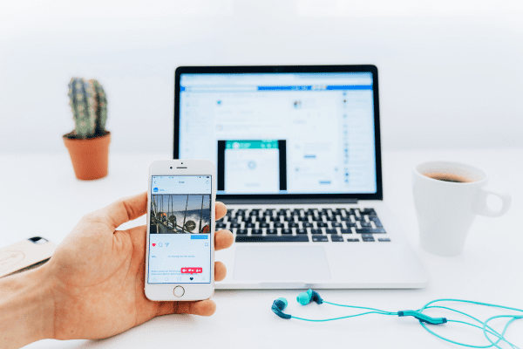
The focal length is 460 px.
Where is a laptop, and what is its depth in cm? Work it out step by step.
Pixel: (295, 175)
Endpoints: (220, 67), (374, 287)
Span in pixels = sqrt((374 - 220)**2 + (287 - 67)**2) = 269 px
Actual span ~ 38.2 cm
Distance = focal length * actual span / span in pixels = 460 * 38.2 / 269 = 65.3 cm
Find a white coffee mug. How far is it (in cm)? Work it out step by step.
Pixel: (451, 203)
Endpoints: (430, 251), (467, 165)
Span in pixels = sqrt((467 - 430)**2 + (251 - 165)**2) = 94 px
Actual span ~ 10.8 cm
Distance = focal length * actual span / span in pixels = 460 * 10.8 / 94 = 52.9 cm
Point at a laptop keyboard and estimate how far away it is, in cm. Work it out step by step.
Pixel: (303, 226)
Endpoints: (216, 224), (383, 228)
Span in pixels = sqrt((383 - 216)**2 + (228 - 224)**2) = 167 px
Actual span ~ 21.5 cm
Distance = focal length * actual span / span in pixels = 460 * 21.5 / 167 = 59.2 cm
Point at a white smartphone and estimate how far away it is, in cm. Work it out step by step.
Pixel: (179, 229)
Endpoints: (178, 299), (183, 160)
Span in pixels = sqrt((183 - 178)**2 + (299 - 160)**2) = 139 px
Actual span ~ 14.6 cm
Distance = focal length * actual span / span in pixels = 460 * 14.6 / 139 = 48.3 cm
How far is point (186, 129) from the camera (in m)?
0.655
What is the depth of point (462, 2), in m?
0.793
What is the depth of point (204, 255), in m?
0.472
